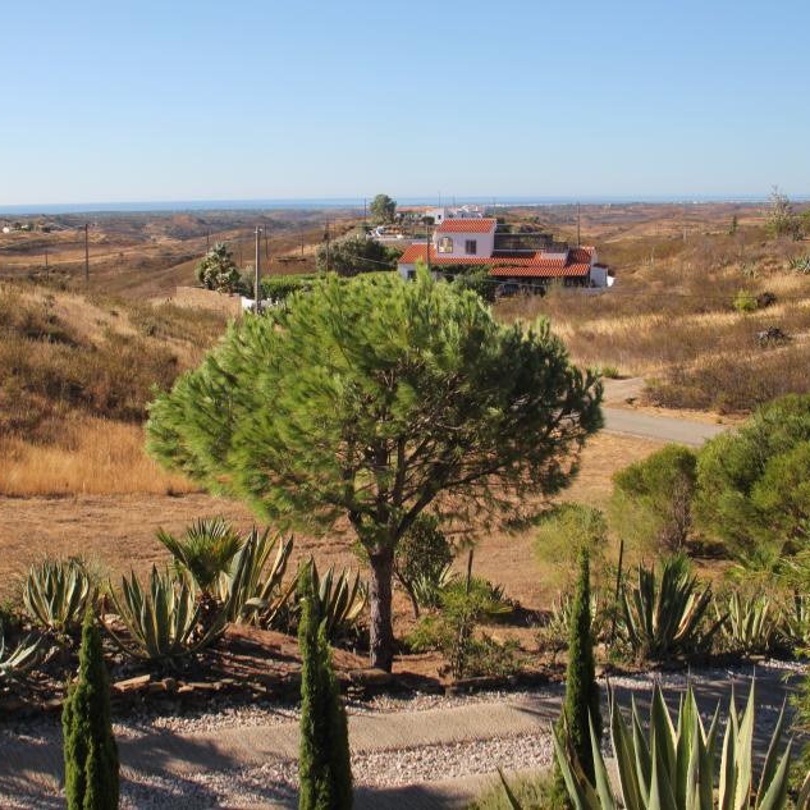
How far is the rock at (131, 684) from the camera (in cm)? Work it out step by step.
Edges: (113, 688), (150, 677)
Real span ≈ 31.4 cm
Apparent span = sqrt((150 - 113)^2 + (688 - 677)^2) = 39 px
Focal length ≈ 1010 px
Depth = focal length * real span / apparent span = 1010 * 31.4 / 39 = 813.2 cm
